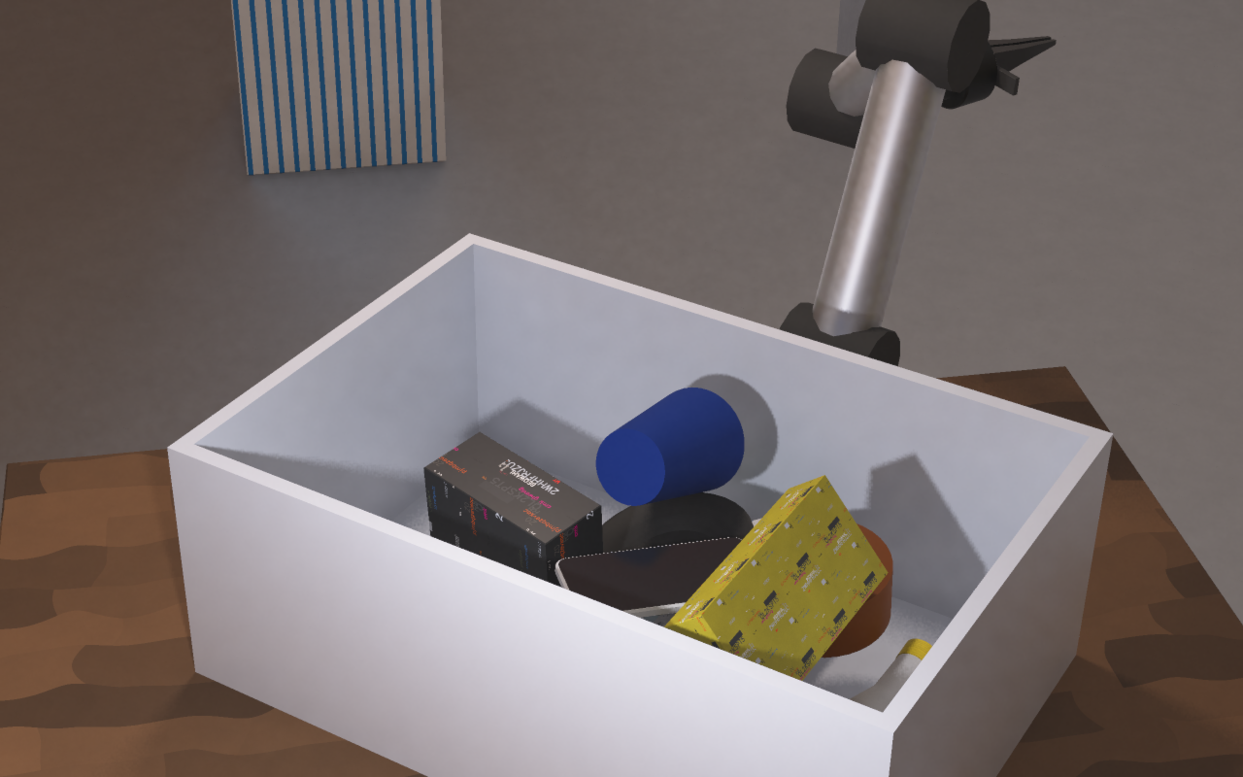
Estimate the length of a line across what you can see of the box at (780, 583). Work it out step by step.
Actual span ≈ 9.7 cm
Endpoints: (737, 544), (837, 634)
Apparent span = √((837 - 737)² + (634 - 544)²) = 135 px
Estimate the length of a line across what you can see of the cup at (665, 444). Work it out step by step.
Actual span ≈ 8.0 cm
Endpoints: (644, 412), (698, 493)
Apparent span = √((698 - 644)² + (493 - 412)²) = 97 px
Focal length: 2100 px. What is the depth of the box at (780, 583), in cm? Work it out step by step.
Distance from the camera = focal length × actual span / apparent span = 2100 × 9.7 / 135 = 150.9 cm
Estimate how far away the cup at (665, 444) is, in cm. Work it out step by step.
Distance from the camera = focal length × actual span / apparent span = 2100 × 8.0 / 97 = 173.2 cm
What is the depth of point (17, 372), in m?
3.30
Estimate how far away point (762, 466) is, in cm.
179.9
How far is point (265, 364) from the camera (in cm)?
333.1
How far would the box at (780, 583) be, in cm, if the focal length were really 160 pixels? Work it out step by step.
Distance from the camera = focal length × actual span / apparent span = 160 × 9.7 / 135 = 11.5 cm
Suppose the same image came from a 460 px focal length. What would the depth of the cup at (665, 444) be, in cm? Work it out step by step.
Distance from the camera = focal length × actual span / apparent span = 460 × 8.0 / 97 = 37.9 cm
